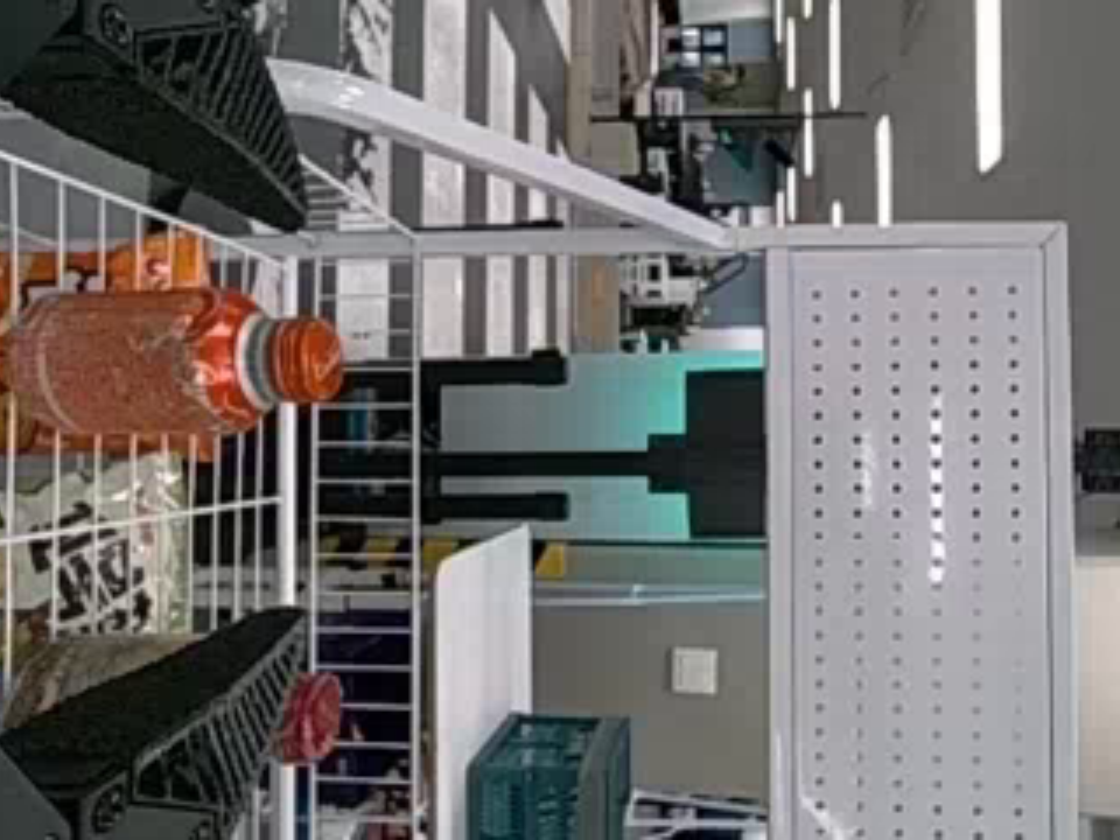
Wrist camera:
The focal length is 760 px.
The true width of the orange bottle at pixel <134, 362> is six centimetres.
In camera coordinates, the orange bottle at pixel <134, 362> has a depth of thirty-one centimetres.
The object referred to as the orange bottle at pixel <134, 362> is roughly thirteen centimetres long.
